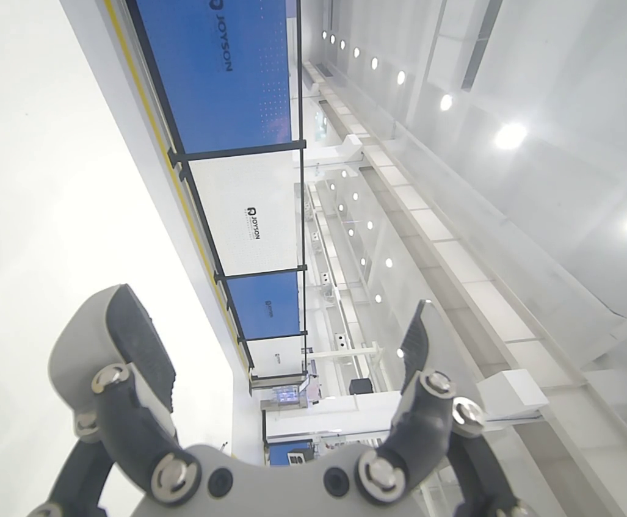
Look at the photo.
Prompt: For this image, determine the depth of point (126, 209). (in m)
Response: approximately 0.33 metres

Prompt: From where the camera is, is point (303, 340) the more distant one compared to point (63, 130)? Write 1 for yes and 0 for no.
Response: 1

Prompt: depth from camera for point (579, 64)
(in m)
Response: approximately 2.87 metres

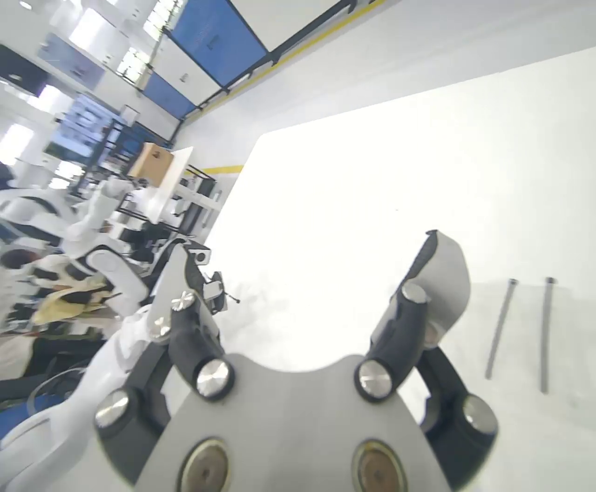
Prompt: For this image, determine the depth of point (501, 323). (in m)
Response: approximately 0.21 metres

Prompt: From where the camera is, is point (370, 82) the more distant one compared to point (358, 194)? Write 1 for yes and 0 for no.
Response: 1

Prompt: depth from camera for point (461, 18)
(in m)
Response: approximately 1.22 metres

